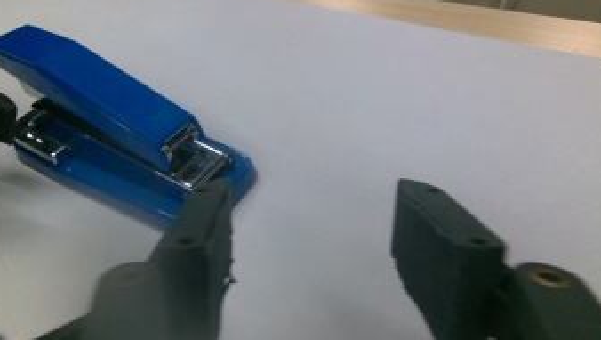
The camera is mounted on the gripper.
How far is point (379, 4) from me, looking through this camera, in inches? About 14.6 in from the camera.
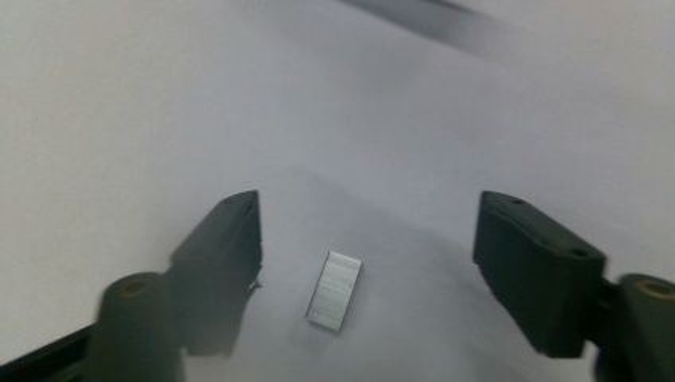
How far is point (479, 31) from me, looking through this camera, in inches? About 6.4 in from the camera.
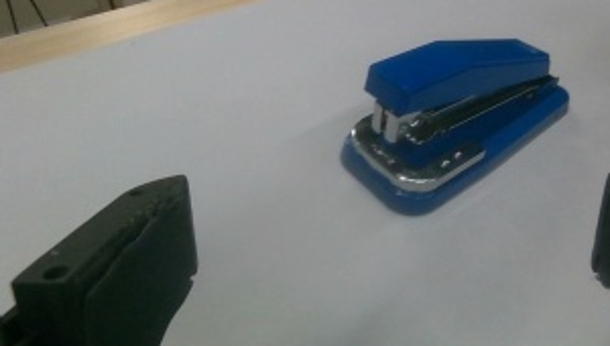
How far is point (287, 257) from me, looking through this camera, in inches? About 7.2 in from the camera.
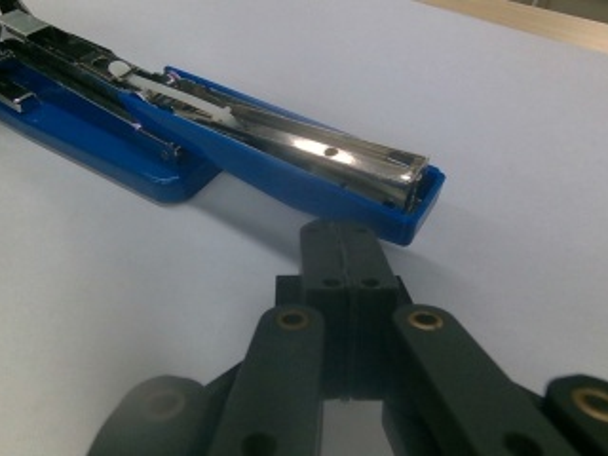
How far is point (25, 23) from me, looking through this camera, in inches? About 6.9 in from the camera.
